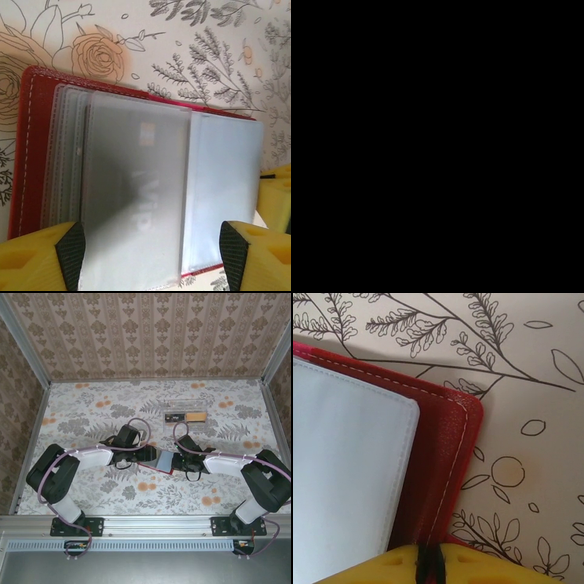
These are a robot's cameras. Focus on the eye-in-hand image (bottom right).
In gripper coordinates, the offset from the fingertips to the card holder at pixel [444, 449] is 0.4 centimeters right, 3.3 centimeters up and 0.8 centimeters forward.
